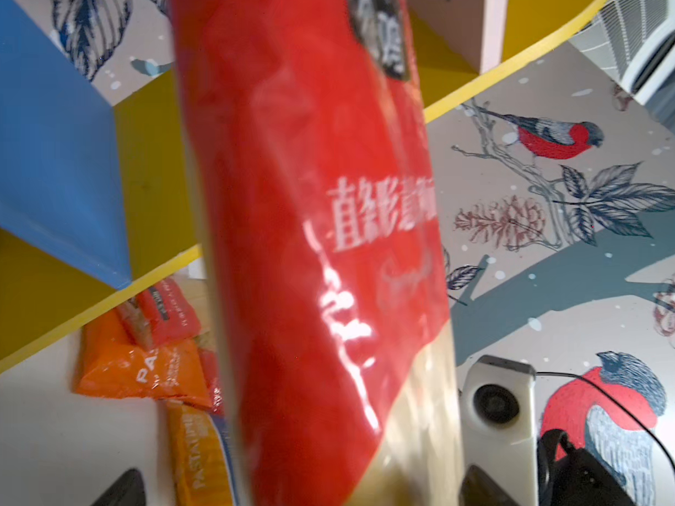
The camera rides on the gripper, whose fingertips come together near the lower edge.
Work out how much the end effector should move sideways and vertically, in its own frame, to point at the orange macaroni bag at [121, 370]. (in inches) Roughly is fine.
Left by 7 in, then down by 7 in.
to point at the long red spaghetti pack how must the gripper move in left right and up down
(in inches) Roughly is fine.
Left by 0 in, then up by 4 in.
